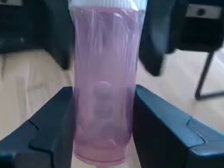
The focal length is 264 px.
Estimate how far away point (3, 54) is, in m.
0.572
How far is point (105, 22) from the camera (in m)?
0.090
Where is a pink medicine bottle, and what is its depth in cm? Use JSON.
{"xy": [104, 80], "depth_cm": 9.3}
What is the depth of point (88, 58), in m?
0.094
